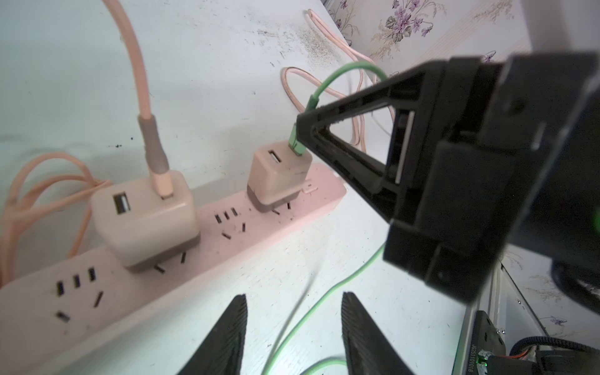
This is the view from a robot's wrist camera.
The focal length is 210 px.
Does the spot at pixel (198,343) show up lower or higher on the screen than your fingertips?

In the picture, the spot at pixel (198,343) appears lower than the fingertips.

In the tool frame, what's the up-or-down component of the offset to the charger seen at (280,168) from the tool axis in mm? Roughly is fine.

Offset is 28 mm up.

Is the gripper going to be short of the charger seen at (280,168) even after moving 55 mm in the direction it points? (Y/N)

Y

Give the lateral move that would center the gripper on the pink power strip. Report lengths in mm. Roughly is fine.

115 mm left to line up with the pink power strip.

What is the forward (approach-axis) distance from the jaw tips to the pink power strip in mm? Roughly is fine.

It's 10 mm.

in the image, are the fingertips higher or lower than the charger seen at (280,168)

In the image, the fingertips appear lower than the charger seen at (280,168).

